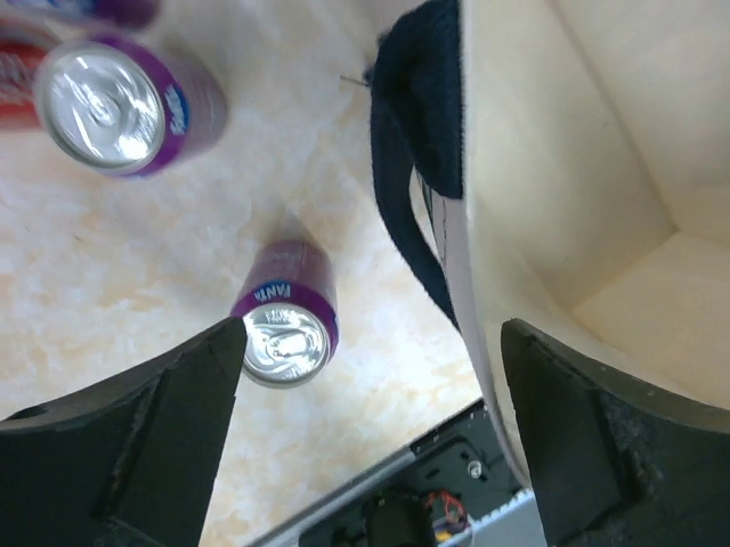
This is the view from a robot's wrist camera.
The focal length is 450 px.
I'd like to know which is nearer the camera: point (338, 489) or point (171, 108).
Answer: point (171, 108)
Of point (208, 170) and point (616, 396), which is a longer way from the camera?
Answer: point (208, 170)
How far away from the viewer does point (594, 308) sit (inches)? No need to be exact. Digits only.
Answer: 14
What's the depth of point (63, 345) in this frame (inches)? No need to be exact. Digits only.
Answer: 14
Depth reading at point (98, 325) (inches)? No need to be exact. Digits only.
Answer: 14
